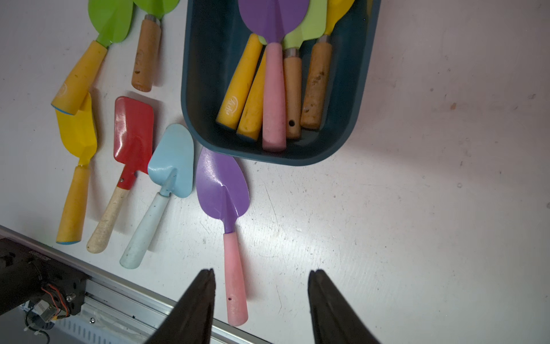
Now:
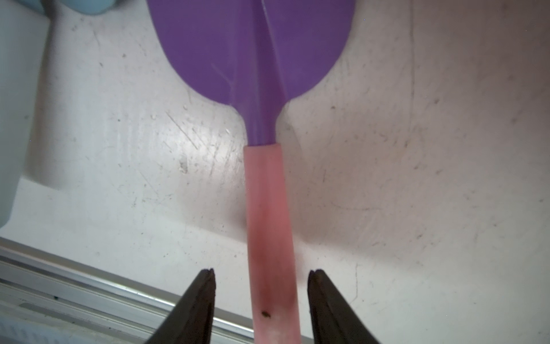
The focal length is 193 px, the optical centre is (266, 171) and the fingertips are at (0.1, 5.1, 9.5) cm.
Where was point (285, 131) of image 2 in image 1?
[238, 227]
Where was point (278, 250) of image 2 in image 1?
[234, 270]
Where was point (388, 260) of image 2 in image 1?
[288, 282]
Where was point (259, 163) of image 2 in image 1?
[227, 239]
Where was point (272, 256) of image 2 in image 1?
[231, 273]
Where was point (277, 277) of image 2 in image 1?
[234, 282]
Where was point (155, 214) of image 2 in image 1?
[191, 262]
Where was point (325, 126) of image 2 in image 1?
[251, 225]
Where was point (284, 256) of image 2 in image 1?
[236, 274]
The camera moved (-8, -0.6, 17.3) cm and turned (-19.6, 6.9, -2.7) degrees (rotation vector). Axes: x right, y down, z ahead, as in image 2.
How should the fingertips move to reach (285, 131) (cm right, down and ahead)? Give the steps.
Same point in image 1: (238, 227)
Lens distortion: small
With the camera's turn undone = (238, 227) rotated by (19.6, -6.9, 2.7) degrees = (214, 158)
Parallax in x = 214 - 285 = -71 px
Pixels from centre = 214 - 266 = -52 px
Depth = (focal length * move right - pixels from centre * move ahead) / parallax = (193 * (-8) - (-52) * 17.3) / (-71) = (-1544 - (-899.6)) / (-71) = -644.4 / (-71) = 9.1 cm
Right of the camera = (x - centre x) * depth / focal length = (285 - 266) * 9.1 / 193 = 0.9 cm
Down from the camera = (y - centre y) * depth / focal length = (131 - 171) * 9.1 / 193 = -1.9 cm
From the fingertips = (right, down, depth) - fingertips = (0.9, -1.9, 9.1) - (0.1, 5.1, 9.5) = (0.8, -7.0, -0.4) cm
Would the fingertips close on that exact spot? no
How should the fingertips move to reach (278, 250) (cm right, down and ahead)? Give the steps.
Same point in image 1: (234, 270)
Lens distortion: small
With the camera's turn undone = (234, 270) rotated by (19.6, -6.9, 2.7) degrees = (211, 196)
Parallax in x = 211 - 278 = -67 px
Pixels from centre = 211 - 266 = -55 px
Depth = (focal length * move right - pixels from centre * move ahead) / parallax = (193 * (-8) - (-55) * 17.3) / (-67) = (-1544 - (-951.5)) / (-67) = -592.5 / (-67) = 8.8 cm
Right of the camera ~ 0.5 cm
Down from the camera ~ 3.3 cm
From the fingertips = (right, down, depth) - fingertips = (0.5, 3.3, 8.8) - (0.1, 5.1, 9.5) = (0.4, -1.8, -0.7) cm
Would the fingertips close on that exact spot? no
